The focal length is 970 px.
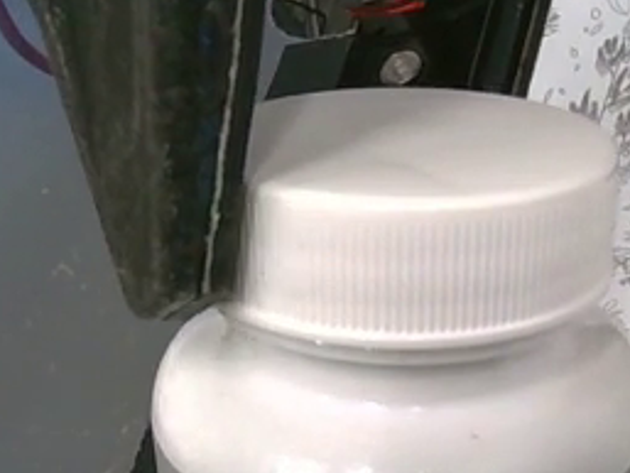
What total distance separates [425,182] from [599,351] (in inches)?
1.00

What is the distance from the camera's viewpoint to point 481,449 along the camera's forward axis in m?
0.080

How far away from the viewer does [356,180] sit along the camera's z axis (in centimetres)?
8.0

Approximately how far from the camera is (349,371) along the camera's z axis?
0.082 m

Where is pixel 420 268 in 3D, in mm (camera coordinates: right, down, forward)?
(8, 3, 76)

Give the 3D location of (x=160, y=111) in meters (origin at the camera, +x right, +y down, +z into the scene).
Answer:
(-0.011, -0.009, 0.071)

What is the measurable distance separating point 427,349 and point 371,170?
1.6 centimetres

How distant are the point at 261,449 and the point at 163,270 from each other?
1.8 centimetres

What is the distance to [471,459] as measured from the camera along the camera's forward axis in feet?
0.262

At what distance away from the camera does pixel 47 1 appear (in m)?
0.082

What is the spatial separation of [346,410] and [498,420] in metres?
0.013

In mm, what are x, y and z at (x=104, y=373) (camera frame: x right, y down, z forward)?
(-91, 61, 428)

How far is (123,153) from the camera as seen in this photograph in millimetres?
76

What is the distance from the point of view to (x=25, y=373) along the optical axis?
17.90 inches

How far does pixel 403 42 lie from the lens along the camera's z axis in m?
0.450

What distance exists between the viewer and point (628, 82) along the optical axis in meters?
0.374

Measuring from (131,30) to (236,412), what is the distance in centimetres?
3.4
